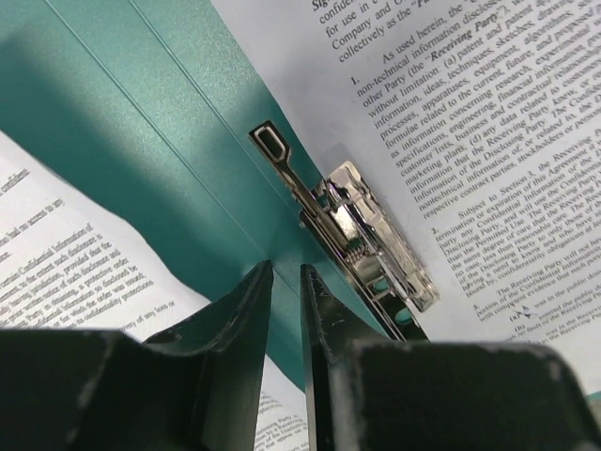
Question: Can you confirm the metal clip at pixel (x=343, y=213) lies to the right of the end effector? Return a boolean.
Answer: True

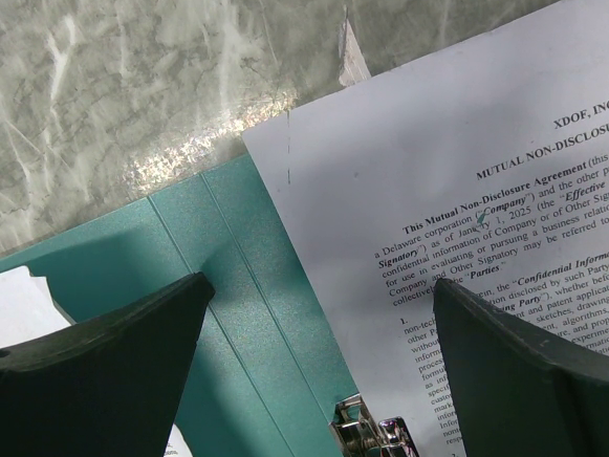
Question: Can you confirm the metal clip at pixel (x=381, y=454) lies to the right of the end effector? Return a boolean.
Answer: True

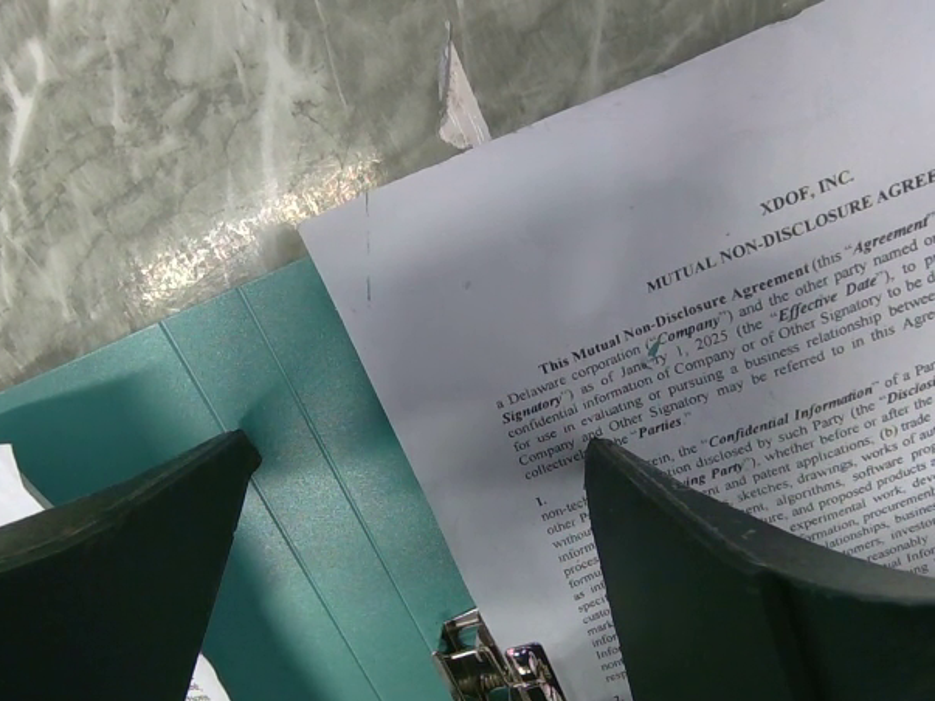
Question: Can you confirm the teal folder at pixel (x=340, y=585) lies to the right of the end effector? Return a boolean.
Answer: False

